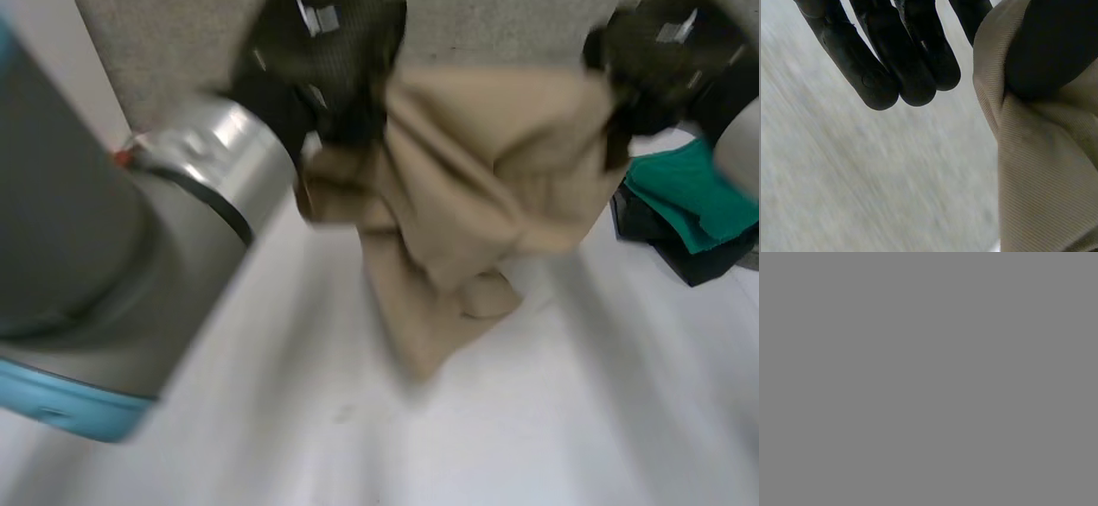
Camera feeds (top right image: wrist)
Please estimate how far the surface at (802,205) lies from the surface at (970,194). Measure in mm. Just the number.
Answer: 376
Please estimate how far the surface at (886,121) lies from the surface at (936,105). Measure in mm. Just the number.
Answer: 138
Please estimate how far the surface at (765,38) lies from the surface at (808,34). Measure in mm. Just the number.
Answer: 84
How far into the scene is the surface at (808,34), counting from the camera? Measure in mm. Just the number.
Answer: 670
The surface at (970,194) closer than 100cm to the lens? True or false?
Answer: true
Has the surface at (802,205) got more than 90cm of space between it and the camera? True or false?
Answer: false
